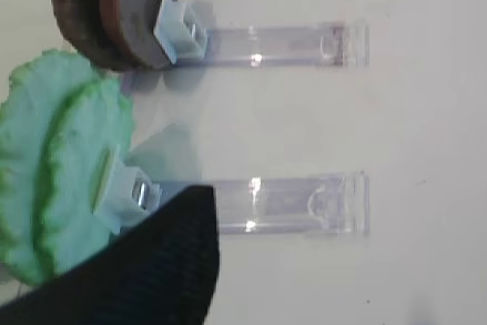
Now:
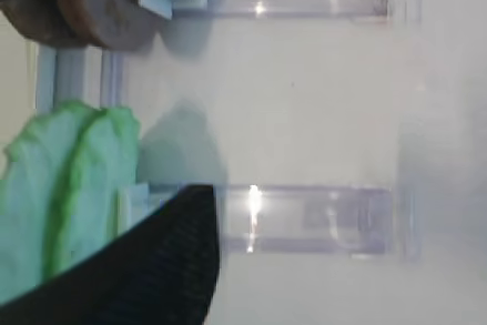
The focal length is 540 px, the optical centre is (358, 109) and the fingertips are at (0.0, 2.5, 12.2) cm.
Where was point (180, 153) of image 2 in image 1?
[164, 161]
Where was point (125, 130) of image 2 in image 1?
[126, 109]
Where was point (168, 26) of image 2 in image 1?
[170, 71]
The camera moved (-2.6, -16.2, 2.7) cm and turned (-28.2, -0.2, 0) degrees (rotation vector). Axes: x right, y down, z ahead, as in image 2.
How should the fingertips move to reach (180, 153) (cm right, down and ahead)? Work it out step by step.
Same point in image 1: (164, 161)
Lens distortion: small
With the camera's turn undone = (164, 161) rotated by (28.2, 0.2, 0) degrees = (151, -117)
Shift in y = -117 - 153 = -270 px
Pixels from centre = -117 - 109 = -226 px
Depth = (focal length * move down - pixels from centre * move ahead) / shift = (540 * (-16.2) - (-226) * 2.7) / (-270) = (-8748 - (-610.2)) / (-270) = -8137.8 / (-270) = 30.1 cm
Right of the camera = (x - centre x) * depth / focal length = (180 - 358) * 30.1 / 540 = -9.9 cm
Down from the camera = (y - centre y) * depth / focal length = (153 - 109) * 30.1 / 540 = 2.5 cm
From the fingertips = (right, down, depth) - fingertips = (-9.9, 2.5, 30.1) - (0.0, 2.5, 12.2) = (-9.9, 0.0, 17.9) cm
Between the fingers? no
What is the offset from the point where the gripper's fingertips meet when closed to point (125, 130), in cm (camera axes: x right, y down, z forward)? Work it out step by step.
Same point in image 1: (126, 109)
Lens distortion: small
With the camera's turn undone = (126, 109) rotated by (28.2, 0.2, 0) degrees = (97, -180)
Shift in y = -180 - 130 = -310 px
Pixels from centre = -180 - 109 = -289 px
Depth = (focal length * move down - pixels from centre * move ahead) / shift = (540 * (-16.2) - (-289) * 2.7) / (-310) = (-8748 - (-780.3)) / (-310) = -7967.7 / (-310) = 25.7 cm
Right of the camera = (x - centre x) * depth / focal length = (125 - 358) * 25.7 / 540 = -11.1 cm
Down from the camera = (y - centre y) * depth / focal length = (130 - 109) * 25.7 / 540 = 1.0 cm
From the fingertips = (right, down, depth) - fingertips = (-11.1, 1.0, 25.7) - (0.0, 2.5, 12.2) = (-11.1, -1.5, 13.5) cm
Between the fingers? no
